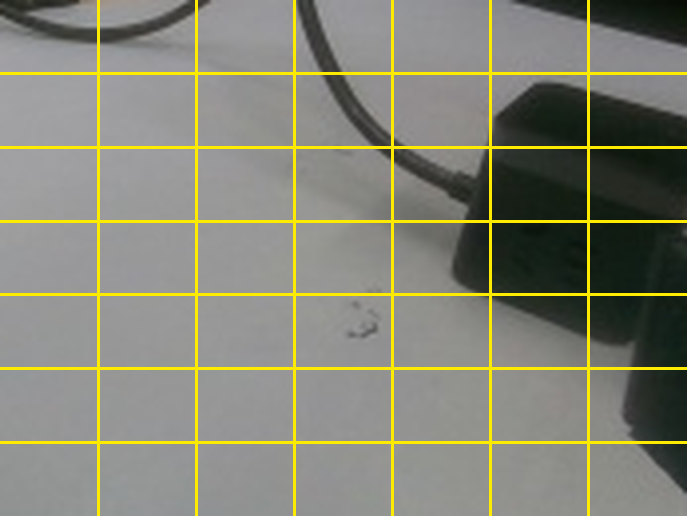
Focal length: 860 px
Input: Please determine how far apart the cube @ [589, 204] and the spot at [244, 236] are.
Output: 10.8 centimetres
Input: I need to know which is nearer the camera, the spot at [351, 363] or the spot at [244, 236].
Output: The spot at [351, 363]
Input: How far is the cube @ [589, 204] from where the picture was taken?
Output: 27.0 centimetres
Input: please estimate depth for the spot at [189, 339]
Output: 24.5 centimetres
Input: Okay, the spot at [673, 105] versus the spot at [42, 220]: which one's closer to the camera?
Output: The spot at [42, 220]
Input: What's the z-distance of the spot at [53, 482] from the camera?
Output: 18.9 centimetres
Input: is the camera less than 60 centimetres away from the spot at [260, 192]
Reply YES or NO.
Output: YES
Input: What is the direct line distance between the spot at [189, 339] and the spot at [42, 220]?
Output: 7.7 centimetres
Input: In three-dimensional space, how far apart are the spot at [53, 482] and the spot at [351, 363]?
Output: 9.5 centimetres
